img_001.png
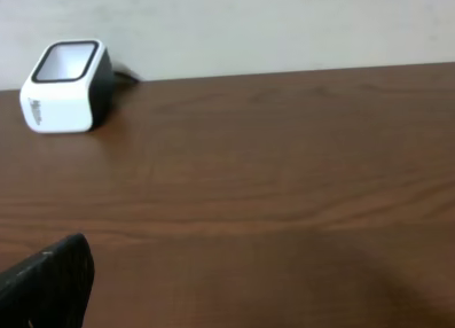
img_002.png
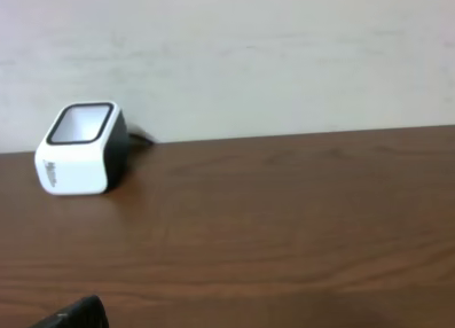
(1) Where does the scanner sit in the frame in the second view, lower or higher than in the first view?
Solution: Lower.
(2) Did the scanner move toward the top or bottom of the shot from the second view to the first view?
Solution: Top.
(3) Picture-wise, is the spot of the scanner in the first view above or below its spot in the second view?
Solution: Above.
